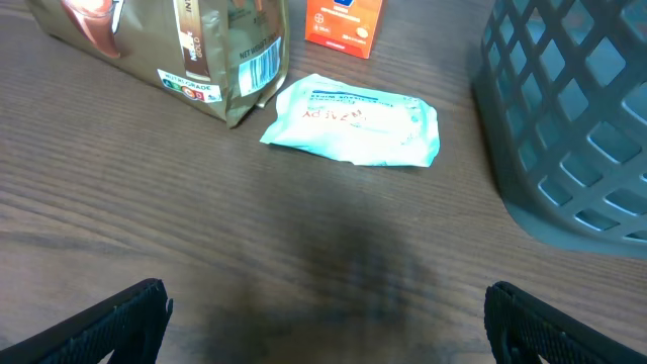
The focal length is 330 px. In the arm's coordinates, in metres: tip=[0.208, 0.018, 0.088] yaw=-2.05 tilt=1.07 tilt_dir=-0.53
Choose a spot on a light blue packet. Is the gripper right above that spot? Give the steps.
Light blue packet: at (365, 126)
Going straight down, the gripper lands at: (303, 350)
Error right in the picture ≈ 0.035 m
Error up in the picture ≈ 0.140 m
Picture right, in the arm's axes = (cos(yaw), sin(yaw)) = (cos(-2.05), sin(-2.05)) = (-0.461, -0.887)
Picture up, in the arm's axes = (-sin(yaw), cos(yaw)) = (0.887, -0.461)
Move = error right × picture right + error up × picture up = 0.035 × (-0.461, -0.887) + 0.140 × (0.887, -0.461) = (0.108, -0.096) m
Target = tip + move = (0.208, 0.018) + (0.108, -0.096) = (0.316, -0.078) m
Distance to move = √(0.108² + (-0.096)²) = 0.144 m
Lined up (within 0.02 m)? 0.144 ≥ 0.02, so no
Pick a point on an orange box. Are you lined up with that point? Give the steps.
Orange box: at (342, 21)
Going straight down, the gripper lands at: (303, 350)
Error right in the picture ≈ 0.020 m
Error up in the picture ≈ 0.269 m
Picture right, in the arm's axes = (cos(yaw), sin(yaw)) = (cos(-2.05), sin(-2.05)) = (-0.461, -0.887)
Picture up, in the arm's axes = (-sin(yaw), cos(yaw)) = (0.887, -0.461)
Move = error right × picture right + error up × picture up = 0.020 × (-0.461, -0.887) + 0.269 × (0.887, -0.461) = (0.229, -0.142) m
Target = tip + move = (0.208, 0.018) + (0.229, -0.142) = (0.437, -0.124) m
Distance to move = √(0.229² + (-0.142)²) = 0.269 m
Lined up (within 0.02 m)? 0.269 ≥ 0.02, so no
